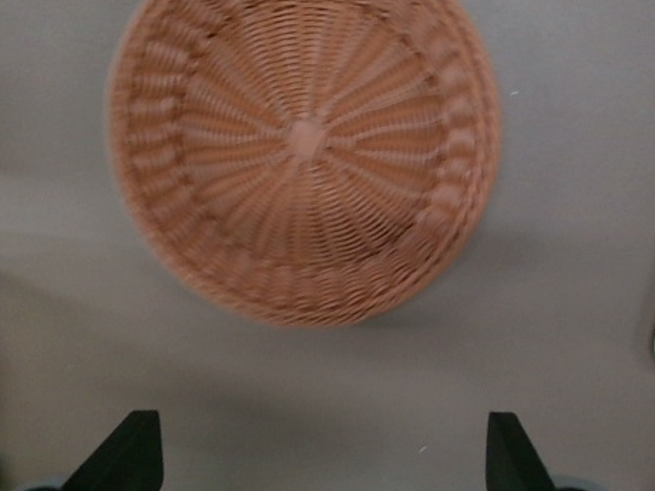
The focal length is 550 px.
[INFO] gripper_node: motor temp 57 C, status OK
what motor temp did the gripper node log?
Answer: 57 C
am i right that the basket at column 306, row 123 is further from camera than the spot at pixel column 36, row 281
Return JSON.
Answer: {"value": false}
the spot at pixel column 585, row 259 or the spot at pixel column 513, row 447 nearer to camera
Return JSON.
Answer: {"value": "spot at pixel column 513, row 447"}
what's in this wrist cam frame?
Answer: A round, orange-brown woven basket sits on a plain greyish surface, with two dark gripper fingertips at the bottom edge.
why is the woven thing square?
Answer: It isn't square, it's round.
